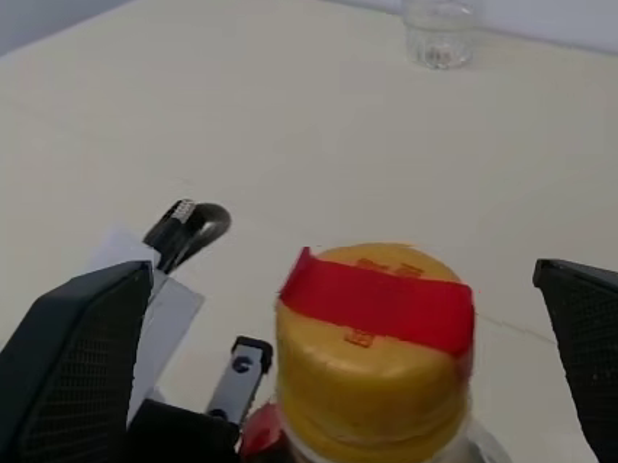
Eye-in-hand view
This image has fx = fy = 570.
Measured from the camera, the yellow cap seen at (375,341) is 0.079 m away.
When the bottle seen at (377,412) and the surface at (448,25) are compared by camera distance, the farther is the surface at (448,25).
The surface at (404,173) sits 0.452 m from the camera.
